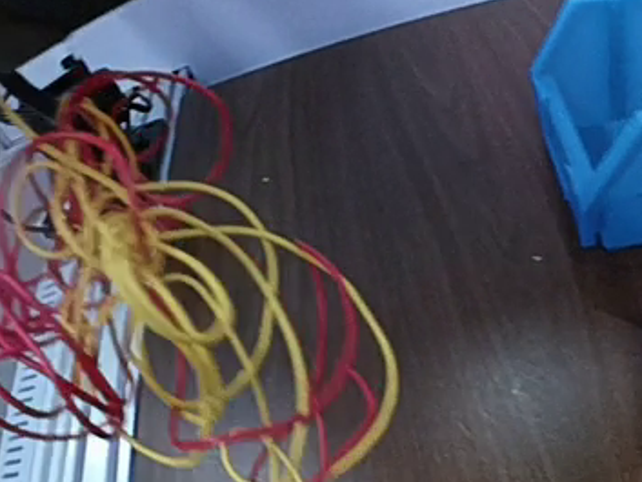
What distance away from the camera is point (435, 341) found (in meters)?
0.372

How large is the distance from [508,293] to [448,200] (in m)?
0.097

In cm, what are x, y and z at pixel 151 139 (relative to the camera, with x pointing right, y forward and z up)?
(-17.7, 62.9, 10.8)

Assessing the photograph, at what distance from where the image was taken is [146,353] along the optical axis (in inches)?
17.13

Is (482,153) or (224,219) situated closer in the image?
(482,153)

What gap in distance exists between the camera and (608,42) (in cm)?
39.8

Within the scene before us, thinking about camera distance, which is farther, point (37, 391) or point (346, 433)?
point (37, 391)

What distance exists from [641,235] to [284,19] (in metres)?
0.489

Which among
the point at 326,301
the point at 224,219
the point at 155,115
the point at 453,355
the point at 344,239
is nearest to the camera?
the point at 453,355

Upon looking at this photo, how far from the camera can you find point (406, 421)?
34.2cm

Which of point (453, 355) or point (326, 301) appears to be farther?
point (326, 301)

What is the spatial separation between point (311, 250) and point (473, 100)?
0.657 ft

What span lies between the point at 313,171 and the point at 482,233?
164 millimetres

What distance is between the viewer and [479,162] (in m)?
0.466

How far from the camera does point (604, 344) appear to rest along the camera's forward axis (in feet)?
1.087

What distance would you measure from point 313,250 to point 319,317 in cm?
6.3

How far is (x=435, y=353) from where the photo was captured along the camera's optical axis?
14.39 inches

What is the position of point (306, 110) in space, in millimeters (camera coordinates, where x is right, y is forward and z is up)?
(-14, 588, 126)

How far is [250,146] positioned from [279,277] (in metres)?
0.174

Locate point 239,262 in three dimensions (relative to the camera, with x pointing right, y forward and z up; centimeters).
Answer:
(-6.3, 47.0, -1.7)

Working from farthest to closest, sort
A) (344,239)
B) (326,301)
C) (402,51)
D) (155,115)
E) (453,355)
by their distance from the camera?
(155,115)
(402,51)
(344,239)
(326,301)
(453,355)

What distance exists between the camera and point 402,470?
0.322 meters

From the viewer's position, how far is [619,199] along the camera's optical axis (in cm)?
33.3
